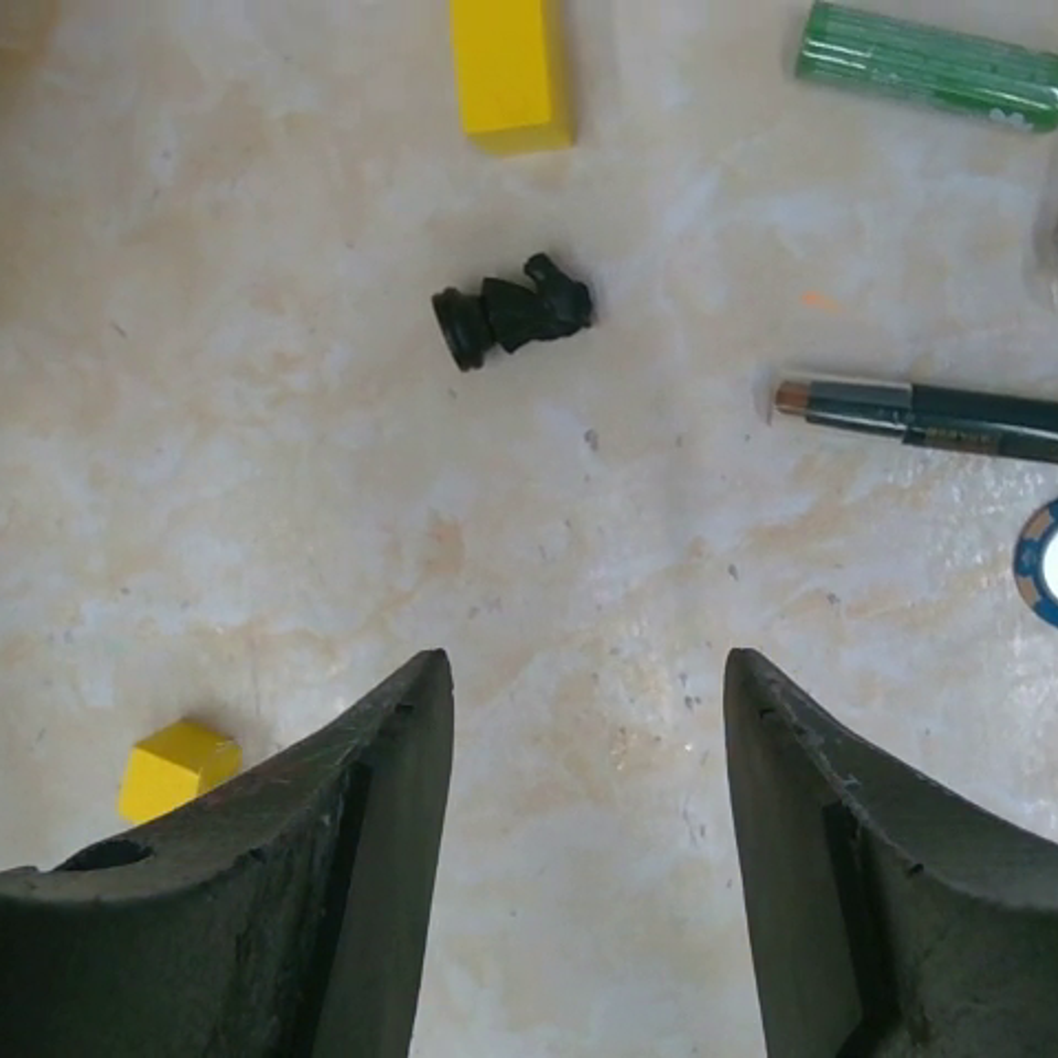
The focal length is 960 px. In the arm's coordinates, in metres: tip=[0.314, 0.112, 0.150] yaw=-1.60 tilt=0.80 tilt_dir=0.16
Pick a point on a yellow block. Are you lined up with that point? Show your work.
Yellow block: at (499, 87)
Spot straight below the gripper: (684, 567)
Offset right in the picture: about -0.046 m
Offset up in the picture: about 0.128 m
Picture right, in the arm's axes = (cos(yaw), sin(yaw)) = (cos(-1.60), sin(-1.60)) = (-0.029, -1.000)
Picture up, in the arm's axes = (-sin(yaw), cos(yaw)) = (1.000, -0.029)
Move = offset right * picture right + offset up * picture up = -0.046 * (-0.029, -1.000) + 0.128 * (1.000, -0.029) = (0.129, 0.042) m
New position = tip + move = (0.314, 0.112) + (0.129, 0.042) = (0.443, 0.154) m
Length of the move = sqrt(0.129^2 + 0.042^2) = 0.136 m
Lined up (within 0.02 m)? 0.136 >= 0.02, so no
